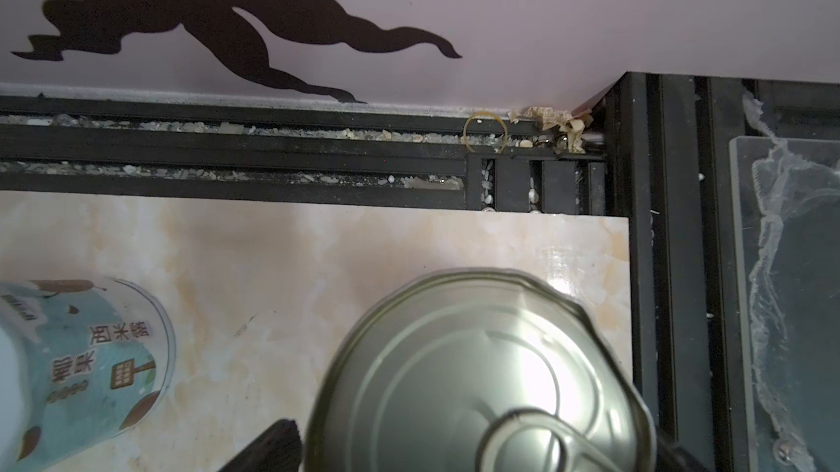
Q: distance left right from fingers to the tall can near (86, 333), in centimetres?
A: 14.5 left
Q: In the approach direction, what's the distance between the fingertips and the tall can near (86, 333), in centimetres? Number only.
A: 4.1
